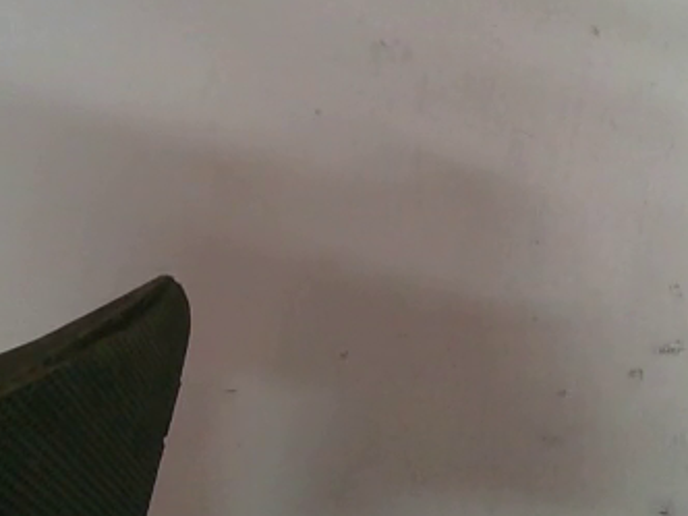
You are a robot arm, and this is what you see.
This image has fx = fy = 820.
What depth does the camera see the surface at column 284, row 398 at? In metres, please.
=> 0.189 m.
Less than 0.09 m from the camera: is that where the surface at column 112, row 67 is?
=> No.
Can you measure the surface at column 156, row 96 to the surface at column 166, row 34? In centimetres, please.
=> 2.0 cm.
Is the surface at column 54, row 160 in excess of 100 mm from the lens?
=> Yes.
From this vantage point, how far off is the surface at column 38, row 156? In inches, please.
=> 8.2 in.
